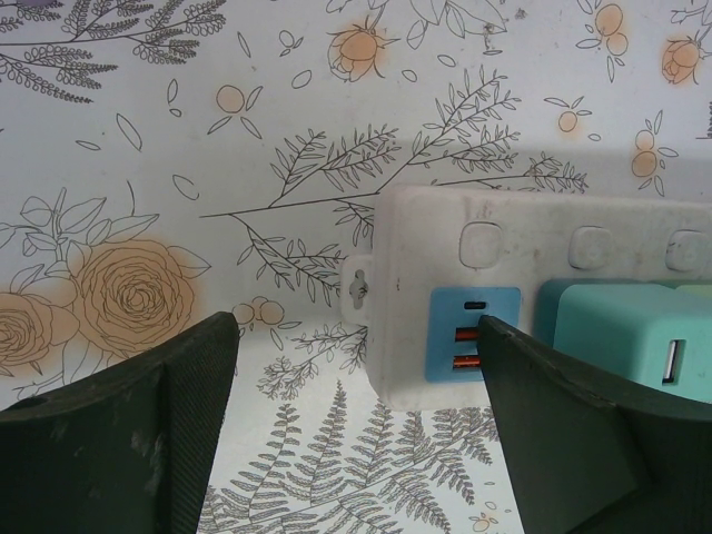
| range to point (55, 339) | 15.1 centimetres. |
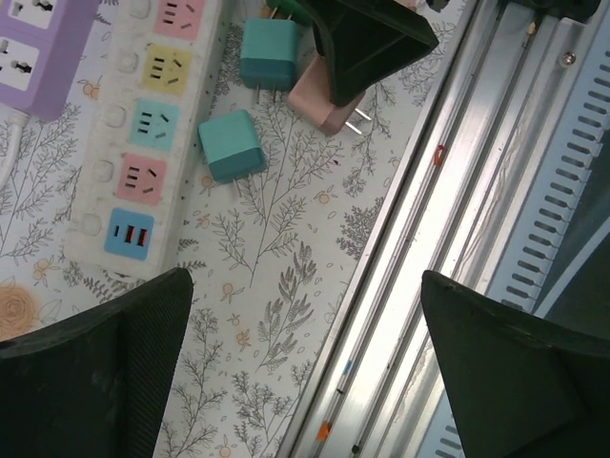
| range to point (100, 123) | 27.9 centimetres. |
